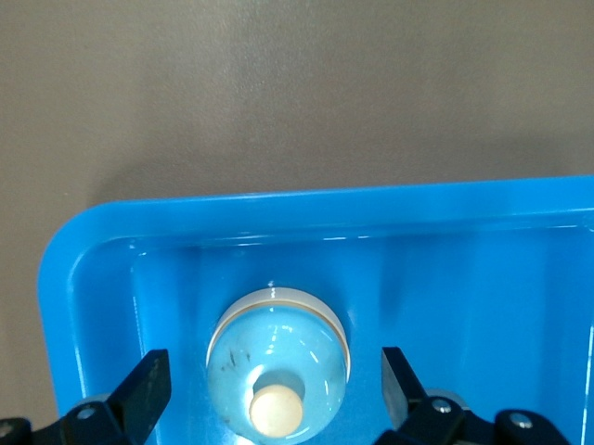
Depth of the light blue bell near (277, 357) from the viewer? A rough figure will do. Use a full sentence. The scene depth at the light blue bell near (277, 357) is 13 cm.
Distance between the surface at (470, 119) and the light blue bell near (277, 357) please
A rough figure will do. Use a full sentence. Measured in 3D, the distance from the surface at (470, 119) to the light blue bell near (277, 357) is 13 cm.
Depth of the surface at (329, 323) from the viewer? A rough figure will do. Use a full sentence. In this image, the depth of the surface at (329, 323) is roughly 15 cm.
Quick check: how far is the surface at (359, 143) from the surface at (157, 406)? A rough figure will do. Use a full sentence. The Euclidean distance from the surface at (359, 143) to the surface at (157, 406) measures 14 cm.
